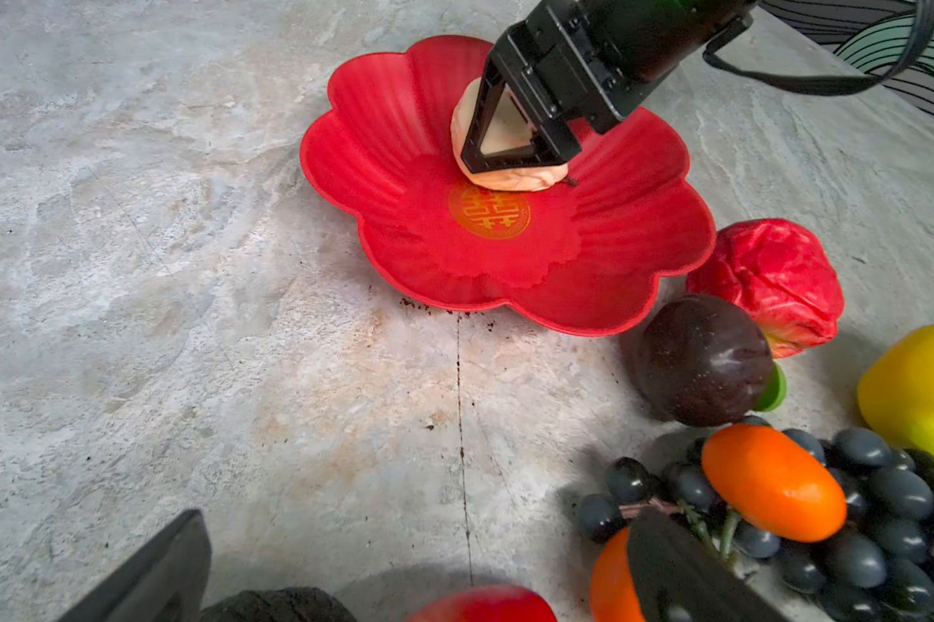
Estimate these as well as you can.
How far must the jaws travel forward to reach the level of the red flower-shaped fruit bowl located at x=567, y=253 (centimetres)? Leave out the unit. 20.7
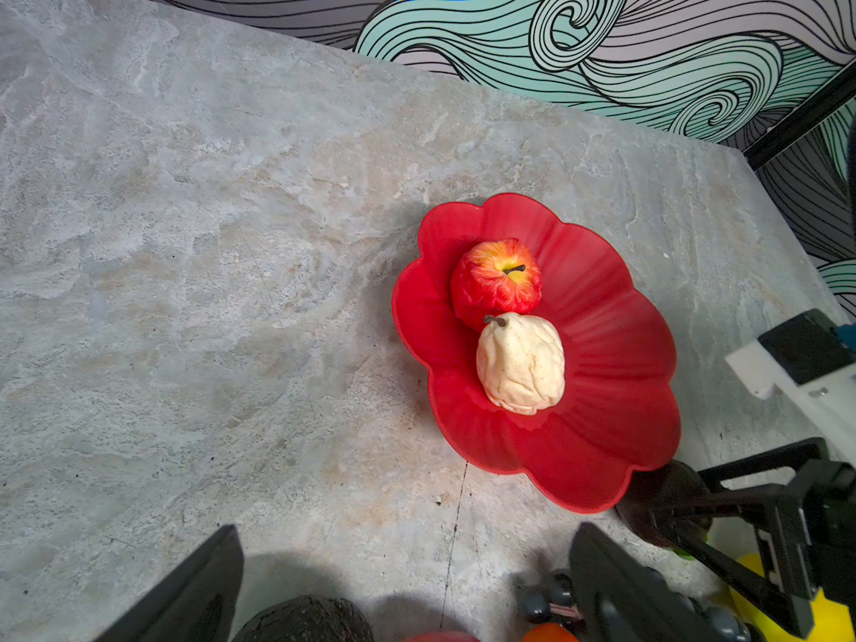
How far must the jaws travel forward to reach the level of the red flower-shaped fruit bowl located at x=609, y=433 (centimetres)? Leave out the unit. 16.6
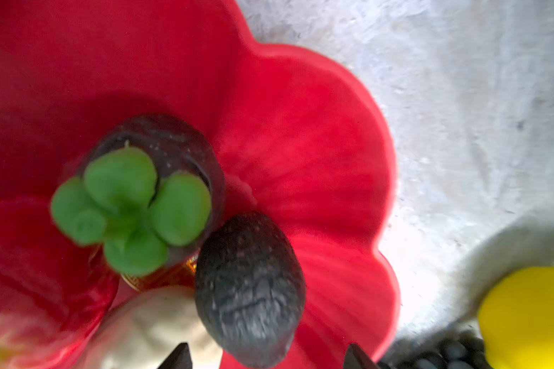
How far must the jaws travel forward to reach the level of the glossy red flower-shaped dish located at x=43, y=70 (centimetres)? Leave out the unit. 4.3
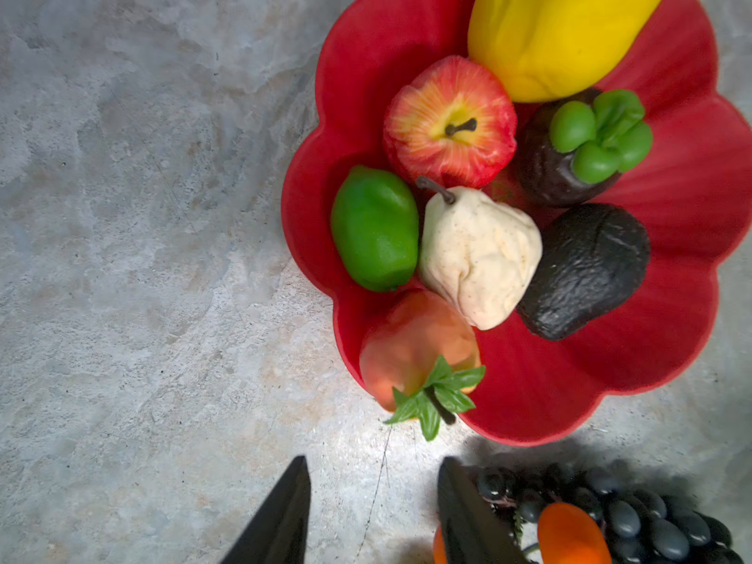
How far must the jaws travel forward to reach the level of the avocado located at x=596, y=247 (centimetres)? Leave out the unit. 9.5
